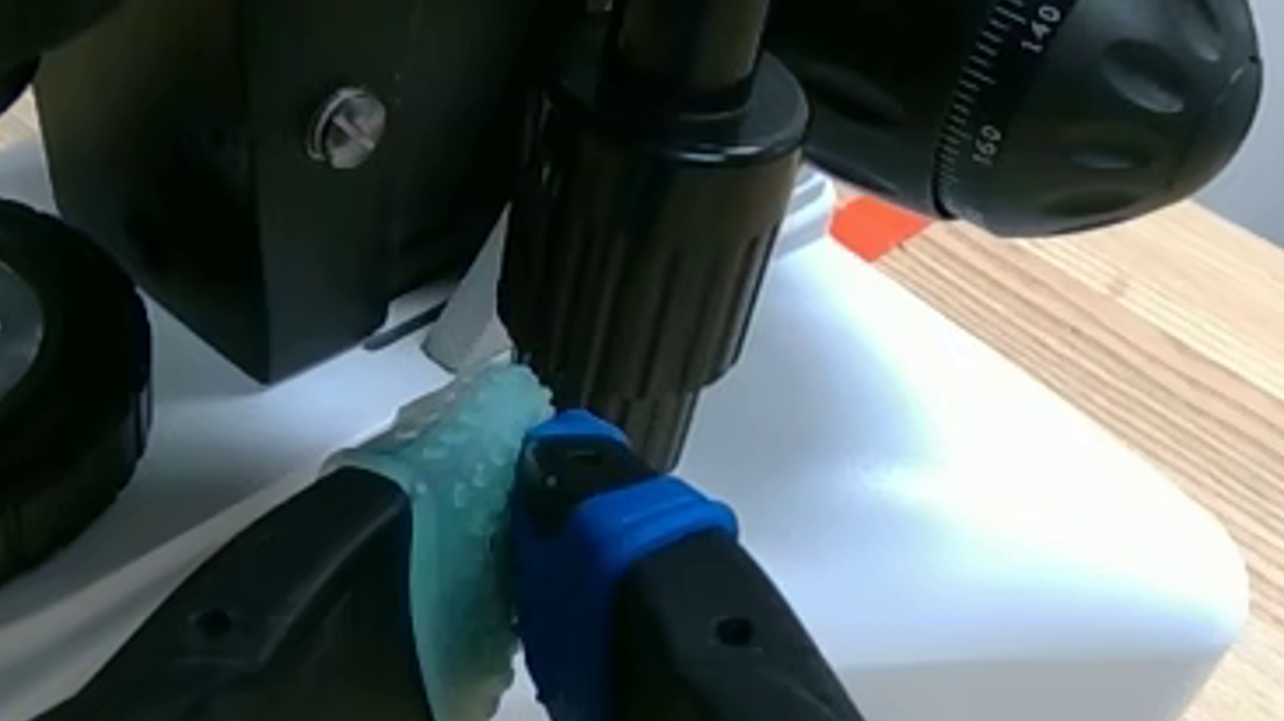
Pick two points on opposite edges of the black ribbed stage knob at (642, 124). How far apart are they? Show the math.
Actual size ≈ 2.6 cm
Edges: (544, 92), (797, 174)
Size in the image = √((797 − 544)² + (174 − 92)²) = 266 px
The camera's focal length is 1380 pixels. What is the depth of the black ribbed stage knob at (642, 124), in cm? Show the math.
Depth = focal length × actual size ÷ size in the image = 1380 × 2.6 ÷ 266 = 13.5 cm
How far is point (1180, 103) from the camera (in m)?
0.155
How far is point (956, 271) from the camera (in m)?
0.358
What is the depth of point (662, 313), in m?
0.138
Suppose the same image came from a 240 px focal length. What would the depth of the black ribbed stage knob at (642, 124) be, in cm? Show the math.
Depth = focal length × actual size ÷ size in the image = 240 × 2.6 ÷ 266 = 2.3 cm
